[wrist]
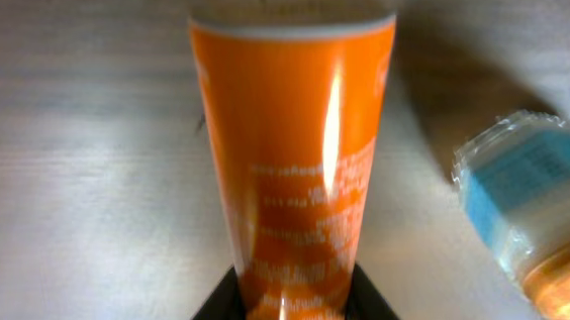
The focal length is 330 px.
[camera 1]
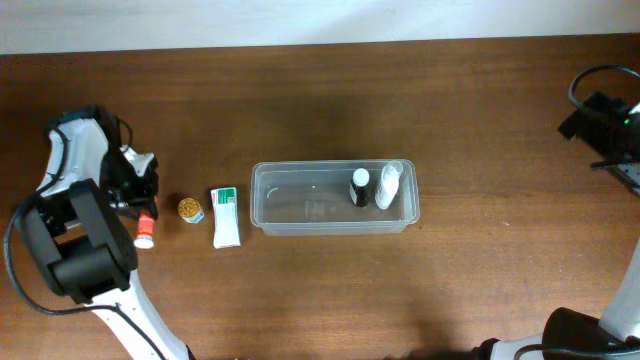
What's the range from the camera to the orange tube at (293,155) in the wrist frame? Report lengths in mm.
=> 53 mm.
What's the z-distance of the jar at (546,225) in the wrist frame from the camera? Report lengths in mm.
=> 78 mm.
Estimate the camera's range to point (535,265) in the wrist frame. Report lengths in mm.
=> 77 mm.
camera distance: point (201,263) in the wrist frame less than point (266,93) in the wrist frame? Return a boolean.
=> False
